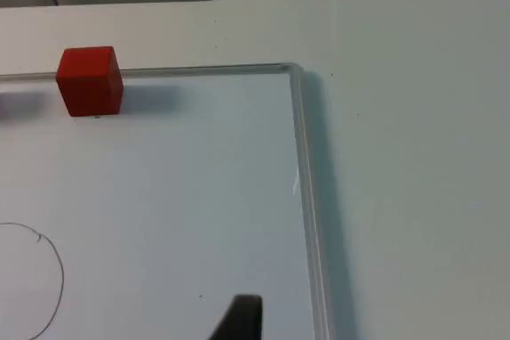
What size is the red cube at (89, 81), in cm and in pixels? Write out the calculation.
Real size ≈ 6.6 cm
Opposite edges: (87, 47), (91, 114)
Size in the image = √((91 − 87)² + (114 − 47)²) = 67 px
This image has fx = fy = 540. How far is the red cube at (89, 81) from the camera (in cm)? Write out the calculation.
Distance from the camera = focal length × real size / size in the image = 540 × 6.6 / 67 = 53.2 cm
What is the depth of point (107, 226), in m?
0.463
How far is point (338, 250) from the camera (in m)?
0.450
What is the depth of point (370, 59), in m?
0.622
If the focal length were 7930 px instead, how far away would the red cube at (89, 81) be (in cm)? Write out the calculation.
Distance from the camera = focal length × real size / size in the image = 7930 × 6.6 / 67 = 781.2 cm
